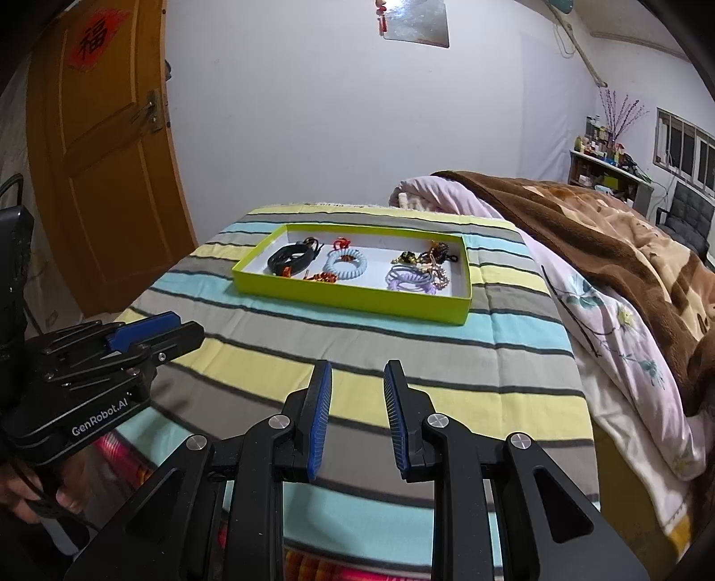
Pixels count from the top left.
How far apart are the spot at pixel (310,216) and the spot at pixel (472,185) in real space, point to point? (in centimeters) 47.2 centimeters
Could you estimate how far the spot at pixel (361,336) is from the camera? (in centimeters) 26.6 centimeters
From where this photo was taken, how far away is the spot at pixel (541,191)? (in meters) 0.721 meters
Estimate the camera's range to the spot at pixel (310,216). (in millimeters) 532 millimeters
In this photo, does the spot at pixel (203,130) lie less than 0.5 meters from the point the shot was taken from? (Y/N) N
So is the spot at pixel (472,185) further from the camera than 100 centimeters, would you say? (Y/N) N
